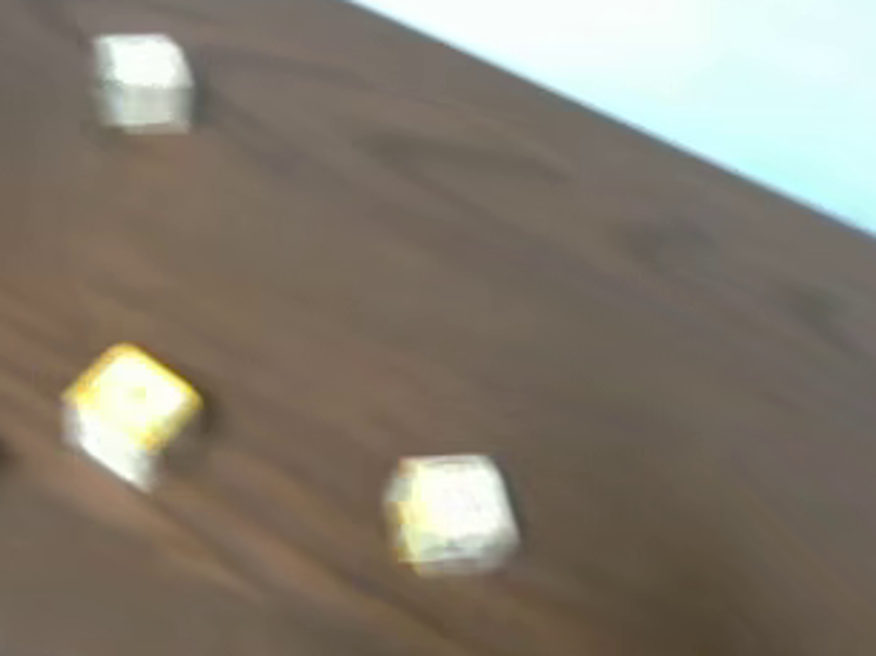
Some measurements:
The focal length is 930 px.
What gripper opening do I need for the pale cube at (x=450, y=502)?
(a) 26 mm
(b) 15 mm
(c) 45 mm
(c)
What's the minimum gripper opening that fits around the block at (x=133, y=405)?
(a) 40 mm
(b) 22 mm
(a)
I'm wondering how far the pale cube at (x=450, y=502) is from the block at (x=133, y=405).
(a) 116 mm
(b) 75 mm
(a)
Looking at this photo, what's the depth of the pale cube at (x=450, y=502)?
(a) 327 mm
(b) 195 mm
(a)
